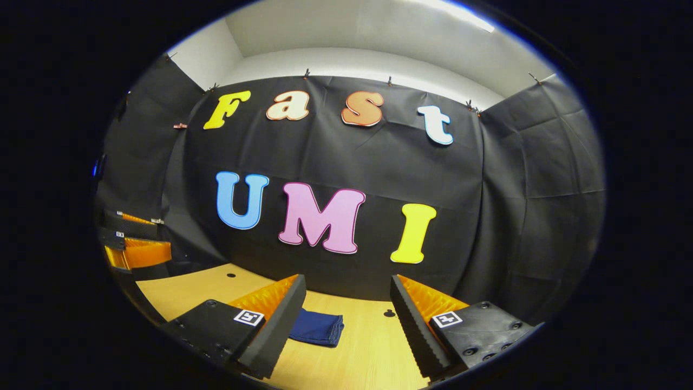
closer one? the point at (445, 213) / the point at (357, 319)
the point at (357, 319)
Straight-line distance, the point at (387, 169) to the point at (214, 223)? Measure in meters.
1.015 metres
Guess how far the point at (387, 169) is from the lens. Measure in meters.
0.754 metres
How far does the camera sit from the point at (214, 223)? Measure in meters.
0.787 metres
